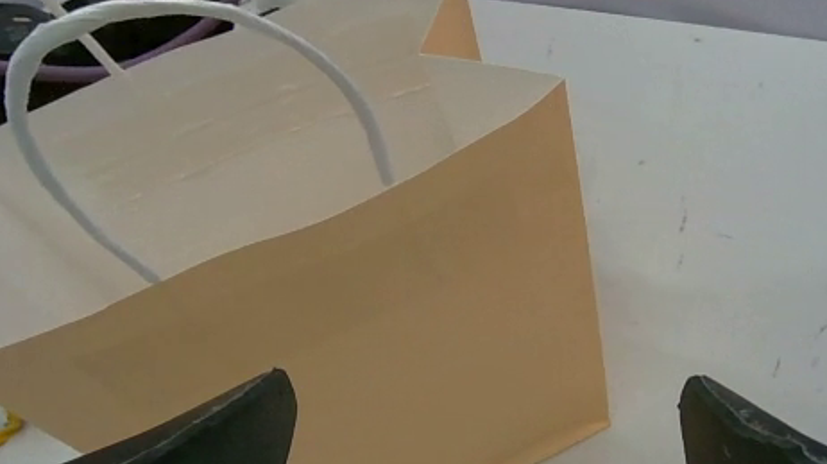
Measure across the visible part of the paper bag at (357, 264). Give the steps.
Physical size: about 19.4 cm
Endpoints: (14, 409), (577, 172)
Apparent size = sqrt((577 - 14)^2 + (409 - 172)^2) = 611 px
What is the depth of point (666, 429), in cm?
44.1
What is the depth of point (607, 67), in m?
0.63
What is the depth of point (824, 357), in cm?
45.1
